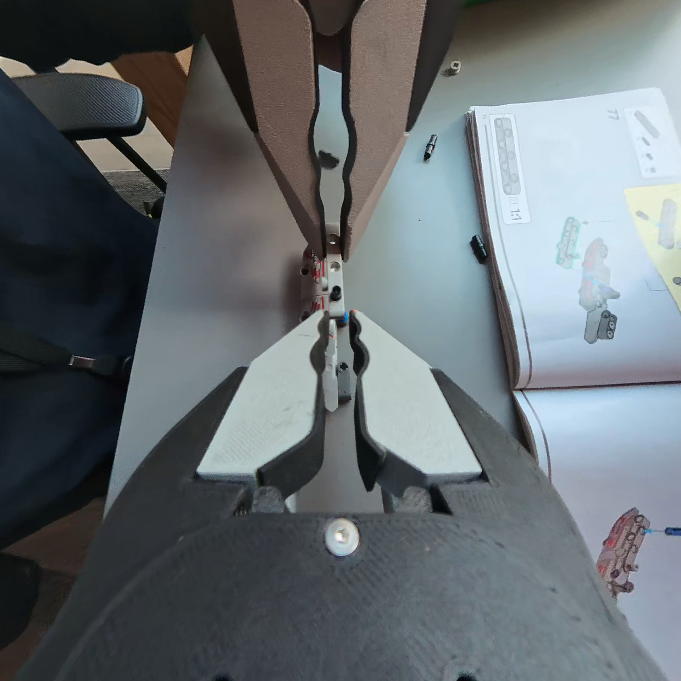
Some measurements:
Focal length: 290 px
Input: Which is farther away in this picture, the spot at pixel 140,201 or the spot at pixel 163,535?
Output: I'd go with the spot at pixel 140,201.
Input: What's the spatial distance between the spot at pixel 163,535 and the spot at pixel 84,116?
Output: I get 0.517 m.
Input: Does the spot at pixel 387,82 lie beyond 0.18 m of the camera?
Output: No.
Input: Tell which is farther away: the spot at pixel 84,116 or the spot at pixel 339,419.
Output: My answer is the spot at pixel 84,116.
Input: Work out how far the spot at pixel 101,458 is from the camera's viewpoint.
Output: 0.234 m, roughly.
